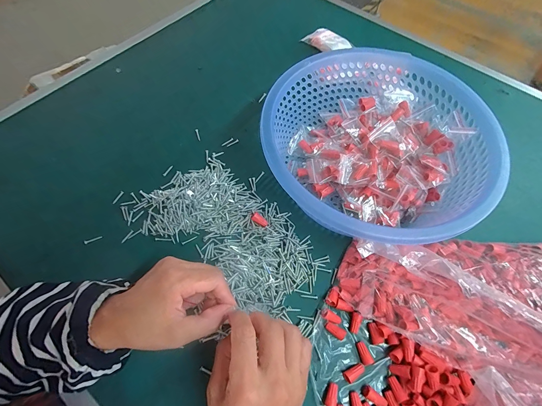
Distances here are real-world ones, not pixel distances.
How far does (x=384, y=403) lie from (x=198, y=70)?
1.849 feet

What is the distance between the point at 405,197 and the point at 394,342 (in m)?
0.169

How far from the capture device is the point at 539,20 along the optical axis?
72.96 inches

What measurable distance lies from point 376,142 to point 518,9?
2.539 metres

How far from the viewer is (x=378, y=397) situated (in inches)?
10.86

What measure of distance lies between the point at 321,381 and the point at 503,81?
597 mm

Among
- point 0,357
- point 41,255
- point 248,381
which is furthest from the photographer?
point 41,255

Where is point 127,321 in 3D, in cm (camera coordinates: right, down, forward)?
(-12.5, 10.3, 23.4)

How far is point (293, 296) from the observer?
321 millimetres

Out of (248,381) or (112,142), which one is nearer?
(248,381)

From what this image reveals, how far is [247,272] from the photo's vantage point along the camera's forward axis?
320 millimetres

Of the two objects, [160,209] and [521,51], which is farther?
[521,51]

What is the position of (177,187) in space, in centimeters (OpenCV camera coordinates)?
(-13.3, -2.2, 38.1)

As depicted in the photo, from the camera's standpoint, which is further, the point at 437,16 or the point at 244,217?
the point at 437,16

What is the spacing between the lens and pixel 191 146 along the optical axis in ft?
1.375

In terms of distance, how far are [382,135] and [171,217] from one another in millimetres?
304

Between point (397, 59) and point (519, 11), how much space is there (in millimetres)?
2433

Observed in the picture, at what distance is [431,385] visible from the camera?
0.882 ft

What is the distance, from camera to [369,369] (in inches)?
11.46

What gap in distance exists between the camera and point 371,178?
1.131 ft

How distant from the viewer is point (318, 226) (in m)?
0.364

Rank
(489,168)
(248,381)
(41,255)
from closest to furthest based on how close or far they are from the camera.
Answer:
(248,381) < (489,168) < (41,255)

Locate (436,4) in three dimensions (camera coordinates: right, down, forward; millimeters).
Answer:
(1089, -1304, 1771)
